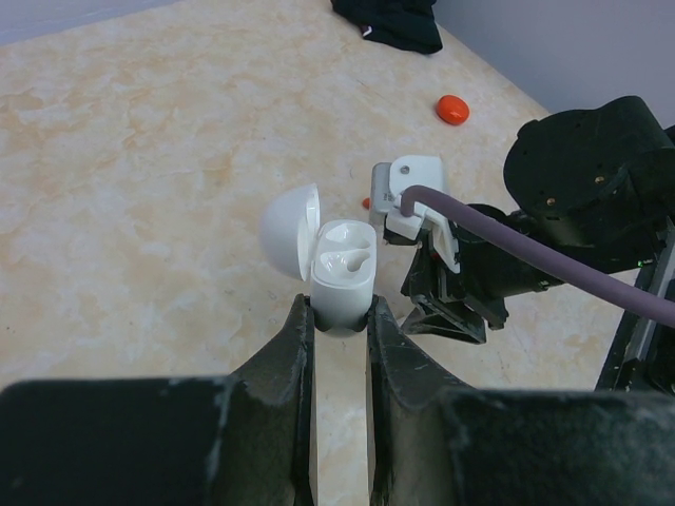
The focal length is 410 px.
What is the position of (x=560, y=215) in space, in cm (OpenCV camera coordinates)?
(10.4, -1.8, 19.6)

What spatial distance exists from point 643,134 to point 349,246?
15.1cm

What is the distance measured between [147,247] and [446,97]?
454mm

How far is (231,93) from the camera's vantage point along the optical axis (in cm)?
49.4

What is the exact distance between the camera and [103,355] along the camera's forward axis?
1.031 feet

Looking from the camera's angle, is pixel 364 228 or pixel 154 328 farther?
pixel 154 328

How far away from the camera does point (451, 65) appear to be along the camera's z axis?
2.234ft

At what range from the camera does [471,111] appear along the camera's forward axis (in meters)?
0.632

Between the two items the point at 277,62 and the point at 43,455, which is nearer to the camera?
the point at 43,455

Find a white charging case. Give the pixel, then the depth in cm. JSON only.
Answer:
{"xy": [343, 276], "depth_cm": 12.4}

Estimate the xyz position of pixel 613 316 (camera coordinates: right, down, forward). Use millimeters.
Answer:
(336, 78, 506)

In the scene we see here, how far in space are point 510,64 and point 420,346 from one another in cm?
59.0

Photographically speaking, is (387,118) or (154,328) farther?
(387,118)

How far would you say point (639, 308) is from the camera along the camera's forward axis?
12.7cm

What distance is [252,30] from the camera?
0.568m

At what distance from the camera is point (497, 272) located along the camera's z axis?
28.1 cm

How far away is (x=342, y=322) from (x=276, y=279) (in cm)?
27.1

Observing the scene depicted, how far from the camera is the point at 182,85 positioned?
47.6cm
